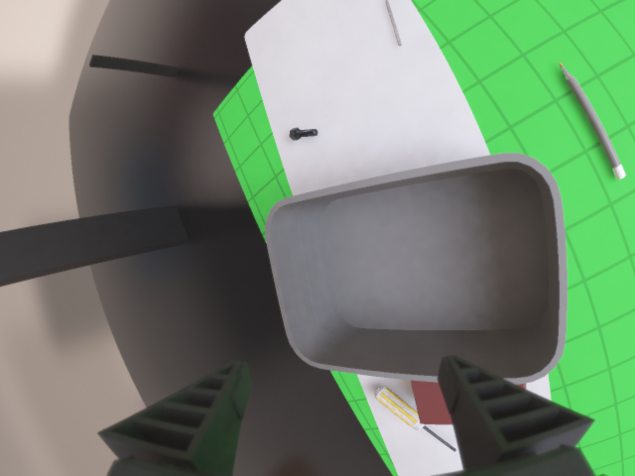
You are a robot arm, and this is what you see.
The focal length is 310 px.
Does the camera see the pen at x=594, y=123 at a greater distance than the screwdriver at x=404, y=411? (Y/N)
N
Depth order question: does the bolt at x=302, y=133 come after pixel x=420, y=19 going away from the camera? (Y/N)
Y
Tell me the distance between the camera and the bin at x=426, y=271. Measure in inches. Digits only.
10.7
Tell me the distance between the camera and pixel x=323, y=234. Measure in inches. Digits only.
13.0
Find the depth of pixel x=179, y=250. Measure in inches. Digits only.
71.2
How far is pixel x=387, y=91 from me, looking through this camera (inches)? Digits only.
10.5
the depth at pixel x=295, y=178 (inches)? Digits only.
13.7
